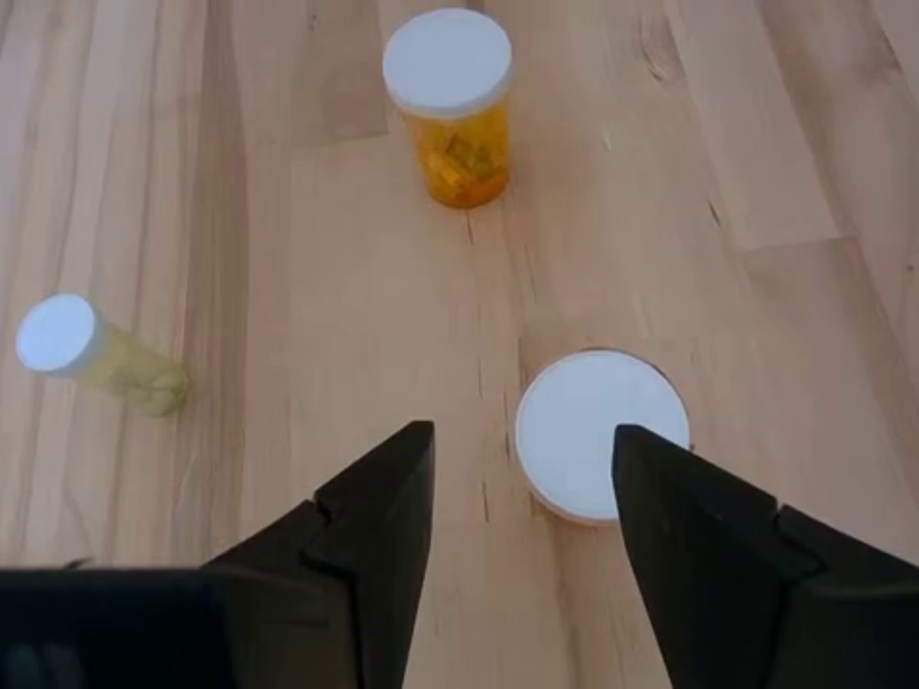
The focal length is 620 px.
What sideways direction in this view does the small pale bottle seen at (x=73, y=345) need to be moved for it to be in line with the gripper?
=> right
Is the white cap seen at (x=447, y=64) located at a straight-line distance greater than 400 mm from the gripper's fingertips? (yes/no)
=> no
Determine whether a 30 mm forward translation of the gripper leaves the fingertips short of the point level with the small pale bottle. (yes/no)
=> yes
